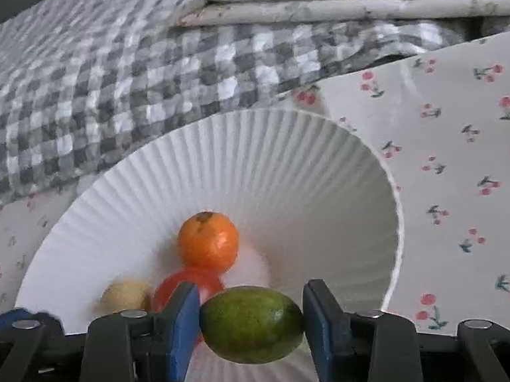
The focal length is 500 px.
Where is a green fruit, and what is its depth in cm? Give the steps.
Position in the image: (249, 323)
Edges: (251, 286), (251, 363)
Span in pixels = 363 - 286 = 77 px
Actual span ≈ 2.1 cm
Depth = focal length * actual span / span in pixels = 500 * 2.1 / 77 = 13.6 cm
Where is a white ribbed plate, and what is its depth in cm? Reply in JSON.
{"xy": [308, 195], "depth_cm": 25.7}
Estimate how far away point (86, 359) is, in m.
0.077
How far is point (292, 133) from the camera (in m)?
0.277
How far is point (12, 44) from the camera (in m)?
0.683
